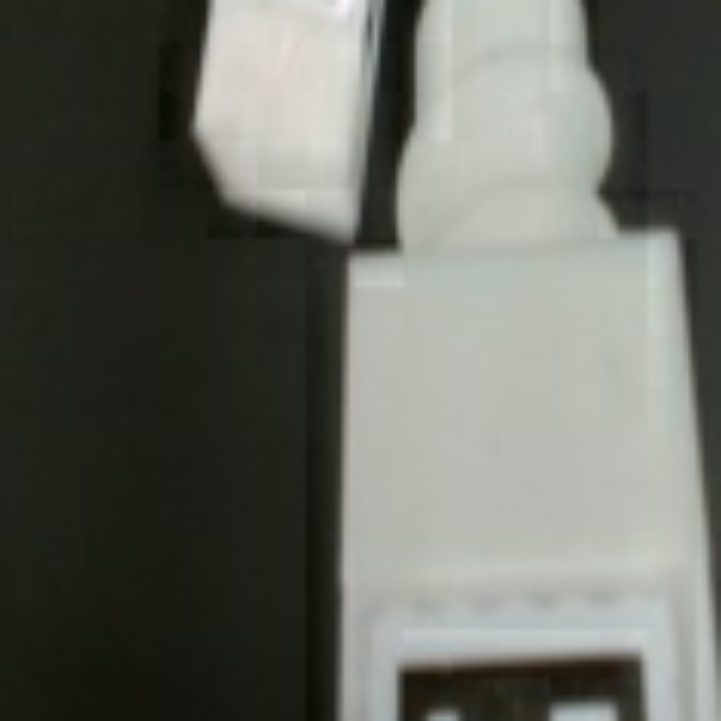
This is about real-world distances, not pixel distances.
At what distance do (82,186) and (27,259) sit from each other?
1.4cm

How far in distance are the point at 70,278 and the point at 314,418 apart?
0.06 m

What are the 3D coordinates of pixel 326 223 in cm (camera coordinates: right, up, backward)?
(-0.7, 1.7, -20.8)

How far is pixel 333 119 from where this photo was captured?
188 millimetres

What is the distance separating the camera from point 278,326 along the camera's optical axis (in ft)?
0.70

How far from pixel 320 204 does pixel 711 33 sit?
9.4 cm

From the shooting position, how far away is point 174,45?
0.22 m

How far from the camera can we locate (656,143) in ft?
0.70

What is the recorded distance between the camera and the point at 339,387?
0.699 ft

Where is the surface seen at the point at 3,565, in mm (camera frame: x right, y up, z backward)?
(-74, -24, -213)

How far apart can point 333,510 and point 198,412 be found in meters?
0.03

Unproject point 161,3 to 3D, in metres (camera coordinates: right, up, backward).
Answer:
(-0.044, 0.045, -0.223)

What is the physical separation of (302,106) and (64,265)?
63 mm

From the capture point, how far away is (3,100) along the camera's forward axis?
0.22 metres

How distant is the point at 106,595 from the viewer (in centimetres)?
21.1

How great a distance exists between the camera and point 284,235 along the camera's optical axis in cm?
21.6

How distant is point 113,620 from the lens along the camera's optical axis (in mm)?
211

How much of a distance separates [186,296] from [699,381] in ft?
0.37
